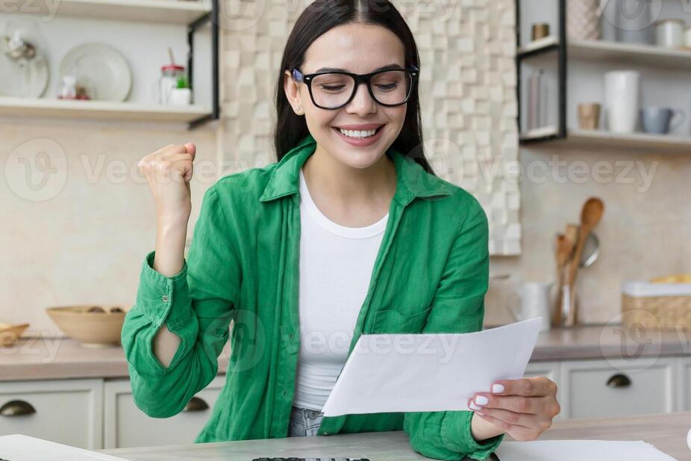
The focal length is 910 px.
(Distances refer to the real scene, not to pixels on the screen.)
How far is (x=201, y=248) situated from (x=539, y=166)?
2247 millimetres

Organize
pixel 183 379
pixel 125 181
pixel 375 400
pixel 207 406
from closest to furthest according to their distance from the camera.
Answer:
pixel 375 400, pixel 183 379, pixel 207 406, pixel 125 181

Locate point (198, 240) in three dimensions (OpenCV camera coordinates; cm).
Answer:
(-25, 2, 151)

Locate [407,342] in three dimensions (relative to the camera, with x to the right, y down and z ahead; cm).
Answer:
(7, 13, 110)

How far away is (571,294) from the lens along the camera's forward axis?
3.42 m

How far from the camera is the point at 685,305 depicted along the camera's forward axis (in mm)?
3366

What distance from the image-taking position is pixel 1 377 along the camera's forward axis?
223 centimetres

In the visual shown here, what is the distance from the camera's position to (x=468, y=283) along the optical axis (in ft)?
5.13

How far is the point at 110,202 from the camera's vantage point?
2918 millimetres

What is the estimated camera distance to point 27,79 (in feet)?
9.12

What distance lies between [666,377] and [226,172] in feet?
5.16

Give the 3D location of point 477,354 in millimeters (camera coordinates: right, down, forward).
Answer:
(167, 157, 1185)

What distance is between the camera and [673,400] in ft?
9.97

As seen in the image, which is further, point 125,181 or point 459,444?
point 125,181

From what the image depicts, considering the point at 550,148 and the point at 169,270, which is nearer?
the point at 169,270

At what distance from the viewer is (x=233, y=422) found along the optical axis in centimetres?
155

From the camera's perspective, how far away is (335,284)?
1.59 meters

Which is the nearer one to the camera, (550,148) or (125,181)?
(125,181)

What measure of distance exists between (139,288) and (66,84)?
5.19 feet

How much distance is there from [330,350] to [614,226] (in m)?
2.35

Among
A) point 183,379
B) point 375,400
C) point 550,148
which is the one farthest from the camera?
point 550,148

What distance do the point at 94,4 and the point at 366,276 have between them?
1.55 metres

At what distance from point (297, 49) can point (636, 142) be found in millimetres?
2197
